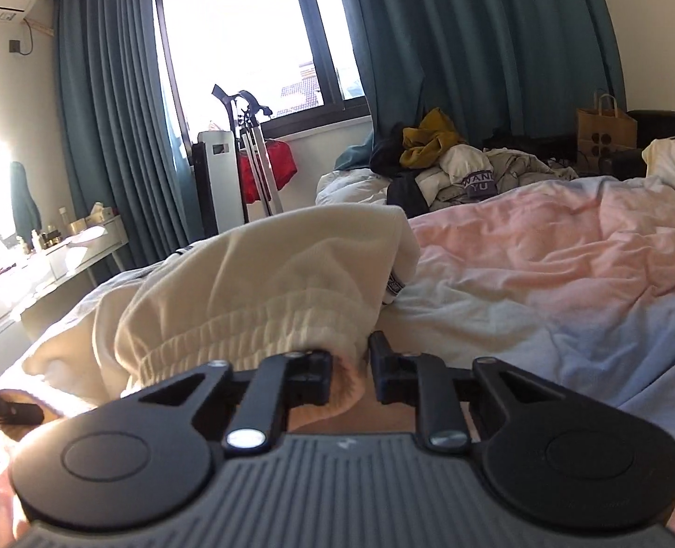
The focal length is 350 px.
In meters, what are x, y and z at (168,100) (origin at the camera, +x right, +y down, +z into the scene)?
(-0.863, -0.865, 1.445)

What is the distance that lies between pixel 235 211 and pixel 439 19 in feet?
3.91

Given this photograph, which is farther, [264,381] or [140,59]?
[140,59]

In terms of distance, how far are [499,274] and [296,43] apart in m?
1.66

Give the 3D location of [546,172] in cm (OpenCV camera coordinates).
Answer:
(69.4, -33.2, 96.9)

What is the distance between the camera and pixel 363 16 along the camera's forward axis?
1.14 meters

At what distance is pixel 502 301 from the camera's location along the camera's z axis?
1.062 ft

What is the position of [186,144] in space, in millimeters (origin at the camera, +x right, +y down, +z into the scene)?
(-811, -682, 1634)

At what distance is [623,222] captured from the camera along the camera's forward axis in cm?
33.5

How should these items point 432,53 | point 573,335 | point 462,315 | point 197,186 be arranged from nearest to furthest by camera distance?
point 573,335, point 462,315, point 197,186, point 432,53

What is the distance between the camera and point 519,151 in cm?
99.7

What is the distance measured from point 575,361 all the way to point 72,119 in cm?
230.9

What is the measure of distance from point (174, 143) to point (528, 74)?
5.674ft

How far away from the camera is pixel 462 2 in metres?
1.11

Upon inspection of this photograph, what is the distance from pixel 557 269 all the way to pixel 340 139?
1.34m

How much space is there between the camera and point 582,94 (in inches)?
47.28

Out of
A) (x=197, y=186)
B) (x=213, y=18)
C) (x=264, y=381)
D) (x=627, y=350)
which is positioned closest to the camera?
(x=264, y=381)

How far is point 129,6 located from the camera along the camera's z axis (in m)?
1.18

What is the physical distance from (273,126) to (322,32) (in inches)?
21.64

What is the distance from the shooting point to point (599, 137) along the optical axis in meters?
1.05

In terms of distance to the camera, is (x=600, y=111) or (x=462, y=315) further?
(x=600, y=111)

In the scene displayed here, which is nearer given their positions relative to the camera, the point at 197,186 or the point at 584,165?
the point at 197,186

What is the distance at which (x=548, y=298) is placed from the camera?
0.980 feet
